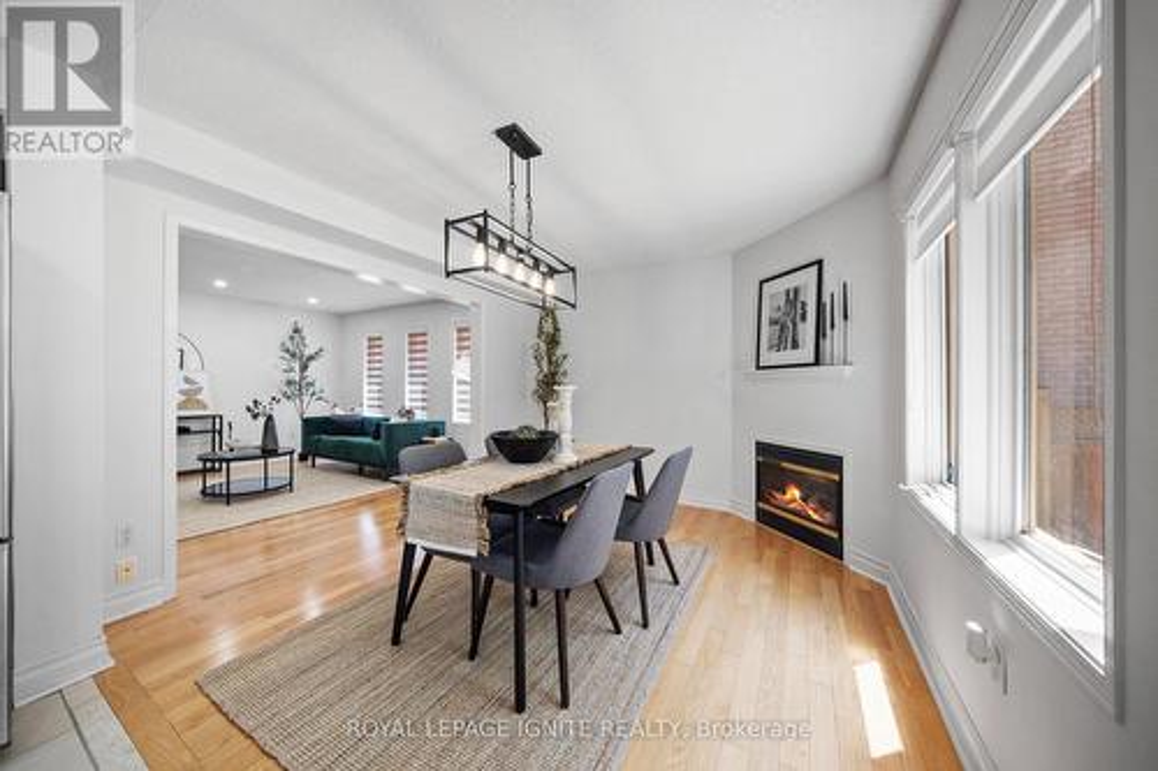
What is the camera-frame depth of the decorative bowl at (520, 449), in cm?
231.4
